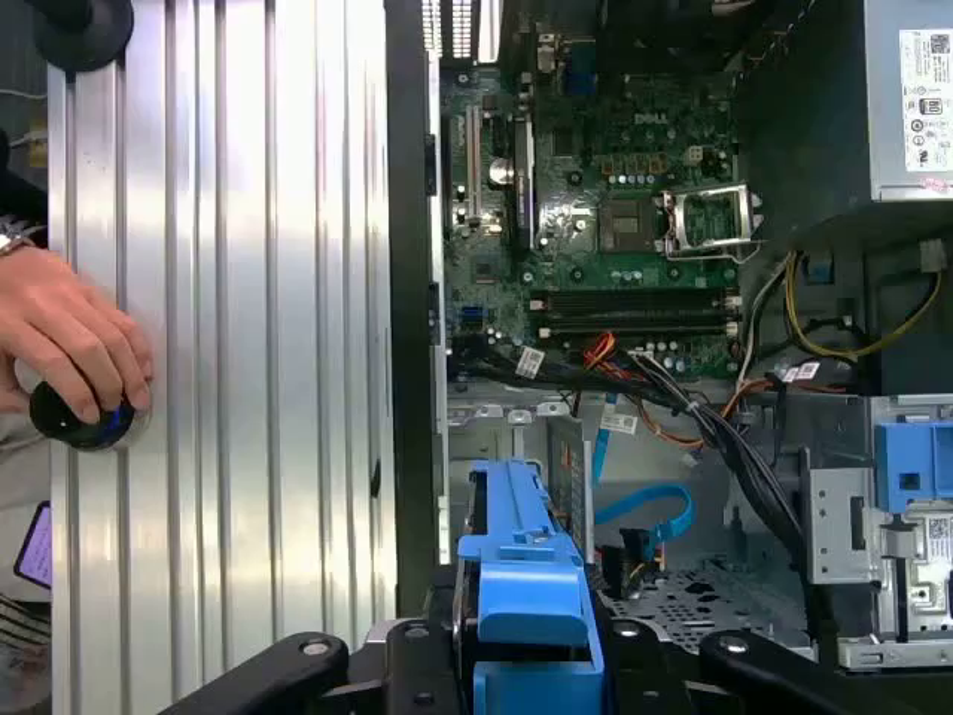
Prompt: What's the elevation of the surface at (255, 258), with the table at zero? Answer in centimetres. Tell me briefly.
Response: Its height is 0.0cm.

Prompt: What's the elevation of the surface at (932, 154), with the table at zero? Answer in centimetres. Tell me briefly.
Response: It's 15.6cm up.

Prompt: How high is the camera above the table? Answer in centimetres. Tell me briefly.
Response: It's 46.9cm up.

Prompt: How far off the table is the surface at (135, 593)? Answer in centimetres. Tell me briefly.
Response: It's 0.0cm up.

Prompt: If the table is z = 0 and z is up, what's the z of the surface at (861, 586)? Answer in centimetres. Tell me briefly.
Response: It's 15.2cm up.

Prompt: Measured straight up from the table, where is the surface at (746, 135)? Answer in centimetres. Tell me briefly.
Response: Its height is 2.4cm.

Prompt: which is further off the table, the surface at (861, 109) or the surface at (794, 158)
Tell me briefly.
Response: The surface at (861, 109) is higher.

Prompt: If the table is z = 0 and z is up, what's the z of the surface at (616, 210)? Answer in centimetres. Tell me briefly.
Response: It's 1.8cm up.

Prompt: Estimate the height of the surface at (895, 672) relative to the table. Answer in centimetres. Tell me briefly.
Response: It's 15.7cm up.

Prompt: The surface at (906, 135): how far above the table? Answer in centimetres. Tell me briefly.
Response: It's 15.6cm up.

